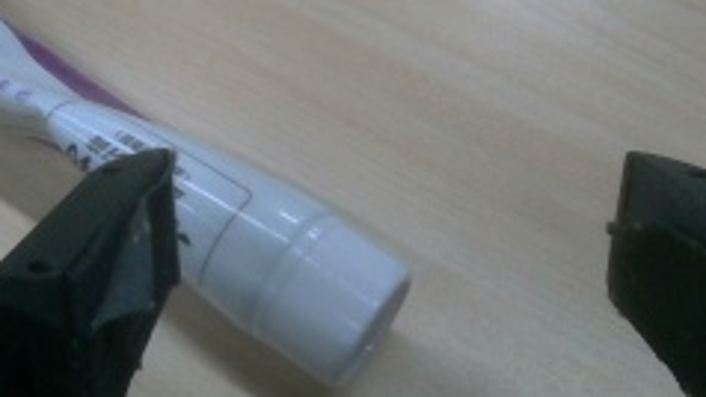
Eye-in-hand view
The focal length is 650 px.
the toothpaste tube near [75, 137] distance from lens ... 12.7 cm
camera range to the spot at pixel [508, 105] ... 18.2 cm
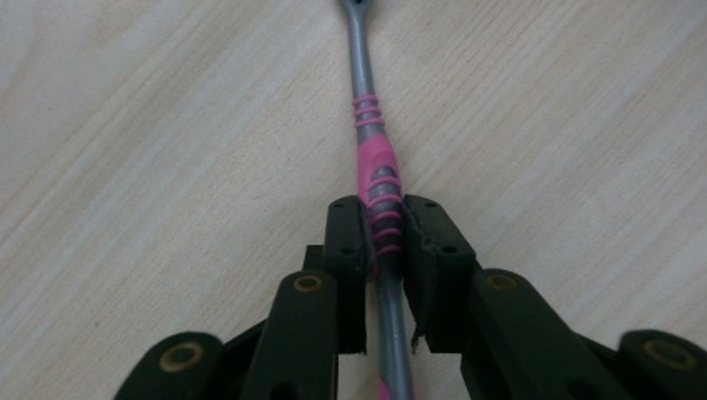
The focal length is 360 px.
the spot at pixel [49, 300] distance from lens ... 11.4 cm
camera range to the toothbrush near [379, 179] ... 8.9 cm
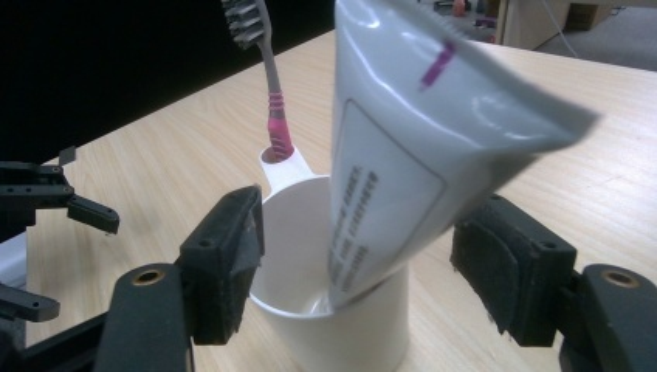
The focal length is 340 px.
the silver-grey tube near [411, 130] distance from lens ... 5.2 cm
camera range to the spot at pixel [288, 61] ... 55.6 cm
